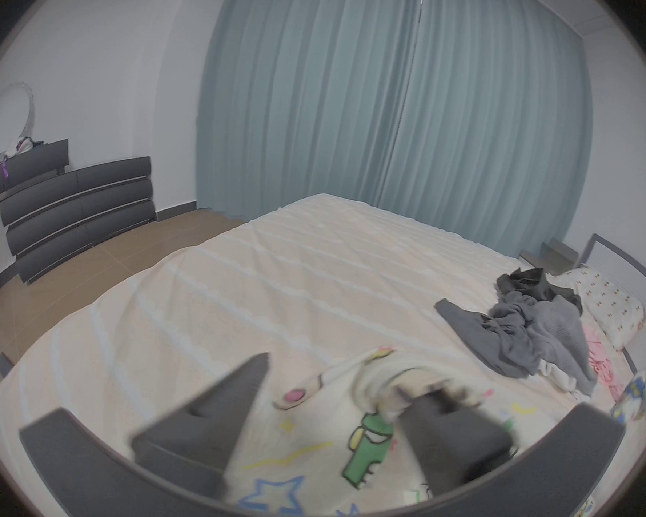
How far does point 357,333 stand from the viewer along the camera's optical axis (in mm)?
232

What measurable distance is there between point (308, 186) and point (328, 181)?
0.150 m

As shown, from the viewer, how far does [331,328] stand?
233 mm

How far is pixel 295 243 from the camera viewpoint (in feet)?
1.403

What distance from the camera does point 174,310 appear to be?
198 mm

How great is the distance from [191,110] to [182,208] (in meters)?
0.906

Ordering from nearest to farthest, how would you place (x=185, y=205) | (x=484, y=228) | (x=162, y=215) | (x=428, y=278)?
1. (x=428, y=278)
2. (x=484, y=228)
3. (x=162, y=215)
4. (x=185, y=205)

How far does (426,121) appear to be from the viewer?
925 millimetres

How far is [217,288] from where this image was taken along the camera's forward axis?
25.4cm

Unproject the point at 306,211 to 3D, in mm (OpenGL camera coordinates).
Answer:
(-62, 175, -684)

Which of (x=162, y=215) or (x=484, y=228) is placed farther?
(x=162, y=215)

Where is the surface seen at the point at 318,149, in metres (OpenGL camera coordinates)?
(-0.032, 0.754, -1.192)

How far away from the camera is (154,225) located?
4.063ft

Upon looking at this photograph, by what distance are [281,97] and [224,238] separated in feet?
4.263

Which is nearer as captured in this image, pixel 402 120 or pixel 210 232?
pixel 402 120

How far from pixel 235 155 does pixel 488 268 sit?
178.7 cm

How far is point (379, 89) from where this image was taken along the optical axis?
914 mm

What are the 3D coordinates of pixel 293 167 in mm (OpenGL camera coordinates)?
(-215, 671, -1292)

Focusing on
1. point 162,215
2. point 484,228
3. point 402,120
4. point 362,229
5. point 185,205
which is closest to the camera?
point 362,229

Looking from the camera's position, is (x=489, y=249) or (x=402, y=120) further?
(x=402, y=120)

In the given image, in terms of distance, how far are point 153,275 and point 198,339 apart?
163 millimetres

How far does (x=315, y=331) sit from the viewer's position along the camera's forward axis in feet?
0.737

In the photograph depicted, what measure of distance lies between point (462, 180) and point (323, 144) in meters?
0.964
